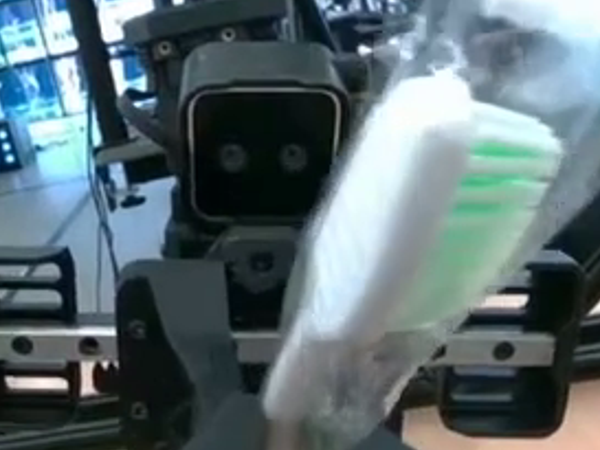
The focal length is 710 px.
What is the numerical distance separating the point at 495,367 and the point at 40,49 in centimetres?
508.5

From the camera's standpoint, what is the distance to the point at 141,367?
176 millimetres

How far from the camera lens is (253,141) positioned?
0.21 m

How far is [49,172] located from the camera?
4.95 m

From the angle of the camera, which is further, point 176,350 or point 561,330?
point 561,330

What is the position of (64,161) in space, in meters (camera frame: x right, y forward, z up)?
(-1.660, 4.916, 0.450)

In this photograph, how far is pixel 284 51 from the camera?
218 millimetres

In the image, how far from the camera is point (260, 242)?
0.21 m

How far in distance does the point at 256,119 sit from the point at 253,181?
2.0 cm

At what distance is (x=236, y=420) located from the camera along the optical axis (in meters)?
0.09

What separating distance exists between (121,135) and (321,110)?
3.241ft

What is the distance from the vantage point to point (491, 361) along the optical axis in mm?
214

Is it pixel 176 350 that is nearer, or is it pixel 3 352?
pixel 176 350

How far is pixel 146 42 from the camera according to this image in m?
0.26

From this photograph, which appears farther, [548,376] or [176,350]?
[548,376]

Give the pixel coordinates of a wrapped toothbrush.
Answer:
(416, 203)

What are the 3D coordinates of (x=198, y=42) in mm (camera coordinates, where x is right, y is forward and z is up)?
(-37, 261, 65)
